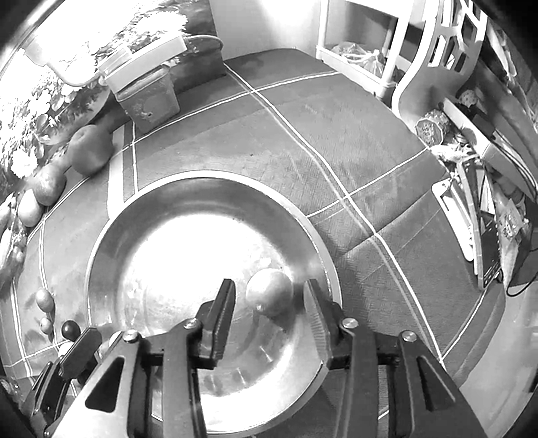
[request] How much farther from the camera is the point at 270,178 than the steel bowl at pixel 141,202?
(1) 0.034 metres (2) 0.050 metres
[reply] (1) 0.034 metres
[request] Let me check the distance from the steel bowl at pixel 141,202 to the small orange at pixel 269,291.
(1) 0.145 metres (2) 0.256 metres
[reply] (1) 0.145 metres
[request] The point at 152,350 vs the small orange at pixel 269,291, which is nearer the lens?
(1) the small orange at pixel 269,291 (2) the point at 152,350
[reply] (2) the point at 152,350
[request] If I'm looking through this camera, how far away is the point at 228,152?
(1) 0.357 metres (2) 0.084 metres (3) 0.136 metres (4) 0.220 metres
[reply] (4) 0.220 metres
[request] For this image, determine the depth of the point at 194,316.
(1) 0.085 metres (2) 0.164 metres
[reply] (2) 0.164 metres
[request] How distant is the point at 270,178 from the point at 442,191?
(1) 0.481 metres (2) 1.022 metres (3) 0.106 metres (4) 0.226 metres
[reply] (4) 0.226 metres
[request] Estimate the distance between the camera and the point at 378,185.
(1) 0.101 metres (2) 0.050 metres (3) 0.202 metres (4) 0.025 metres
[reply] (3) 0.202 metres
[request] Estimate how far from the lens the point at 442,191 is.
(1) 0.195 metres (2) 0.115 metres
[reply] (1) 0.195 metres
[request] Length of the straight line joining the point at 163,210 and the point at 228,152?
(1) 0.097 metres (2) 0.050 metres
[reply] (1) 0.097 metres
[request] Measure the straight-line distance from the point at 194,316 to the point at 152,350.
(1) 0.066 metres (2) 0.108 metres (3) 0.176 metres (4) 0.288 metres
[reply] (2) 0.108 metres
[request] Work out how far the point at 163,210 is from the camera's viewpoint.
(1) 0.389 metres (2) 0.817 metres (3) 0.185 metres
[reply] (3) 0.185 metres
